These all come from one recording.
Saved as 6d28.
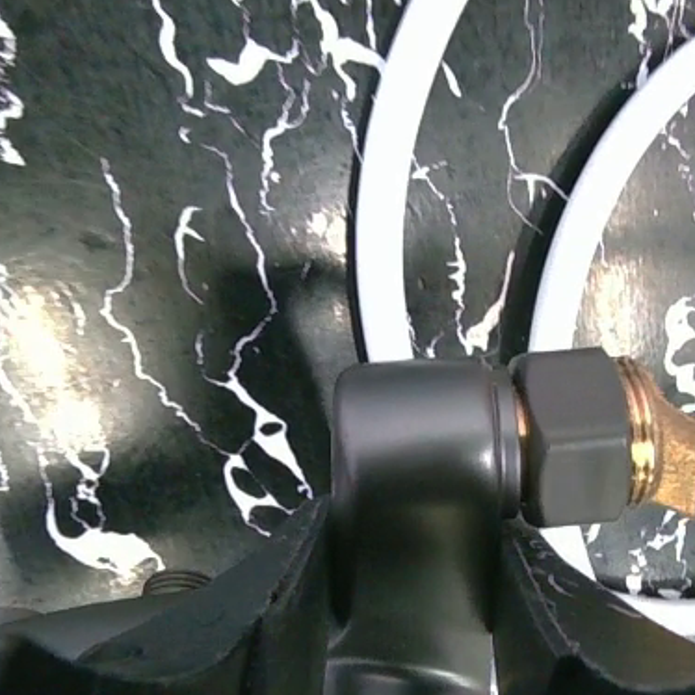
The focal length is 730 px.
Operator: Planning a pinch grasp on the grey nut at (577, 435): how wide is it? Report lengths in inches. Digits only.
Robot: 0.6
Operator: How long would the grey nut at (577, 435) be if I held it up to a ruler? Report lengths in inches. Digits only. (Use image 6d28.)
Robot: 1.0
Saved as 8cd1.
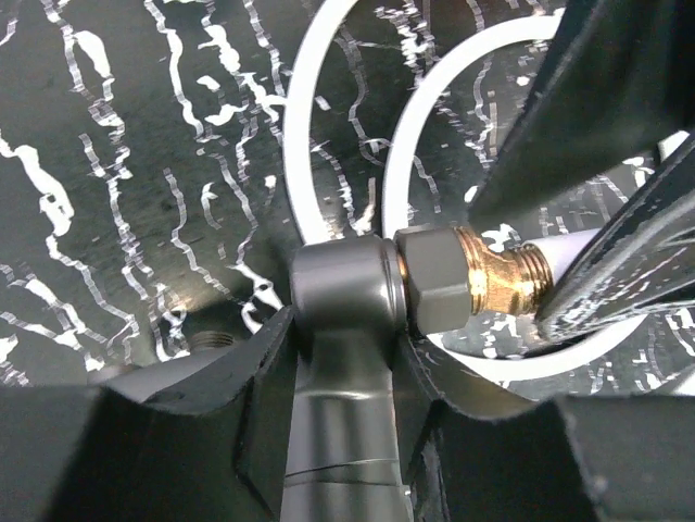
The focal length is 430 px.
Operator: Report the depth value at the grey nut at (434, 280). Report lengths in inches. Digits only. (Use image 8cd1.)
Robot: 4.1
